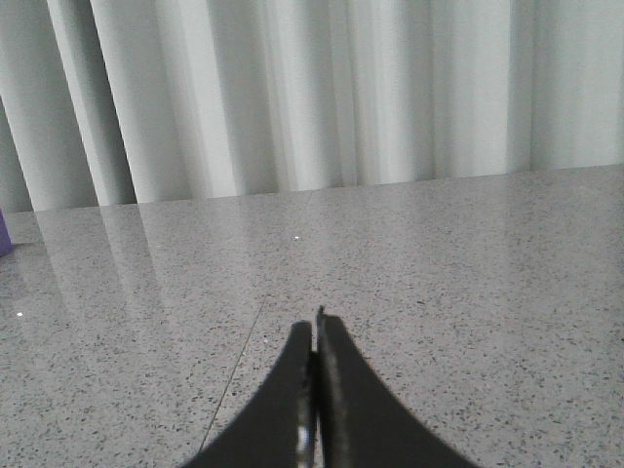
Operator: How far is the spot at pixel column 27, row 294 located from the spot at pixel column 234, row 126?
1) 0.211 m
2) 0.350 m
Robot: 2
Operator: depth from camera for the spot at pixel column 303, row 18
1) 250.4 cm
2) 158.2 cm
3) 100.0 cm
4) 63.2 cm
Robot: 4
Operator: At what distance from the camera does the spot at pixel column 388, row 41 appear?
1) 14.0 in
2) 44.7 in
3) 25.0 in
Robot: 3
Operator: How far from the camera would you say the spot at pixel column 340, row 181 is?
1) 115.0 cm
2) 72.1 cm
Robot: 2
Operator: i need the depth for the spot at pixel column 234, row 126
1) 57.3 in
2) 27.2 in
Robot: 2
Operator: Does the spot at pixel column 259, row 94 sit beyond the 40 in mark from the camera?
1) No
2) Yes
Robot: 1
